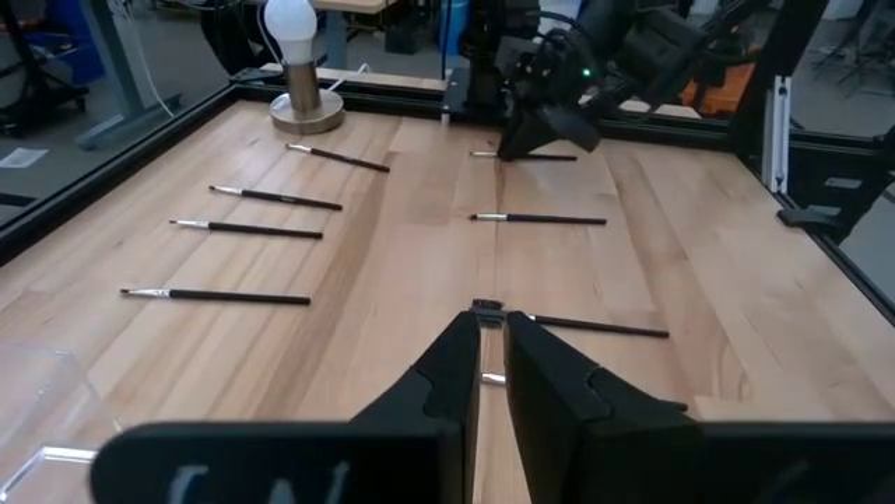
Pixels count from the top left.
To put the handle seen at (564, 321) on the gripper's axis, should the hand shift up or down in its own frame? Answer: down
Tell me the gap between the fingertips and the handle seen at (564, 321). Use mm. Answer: 253
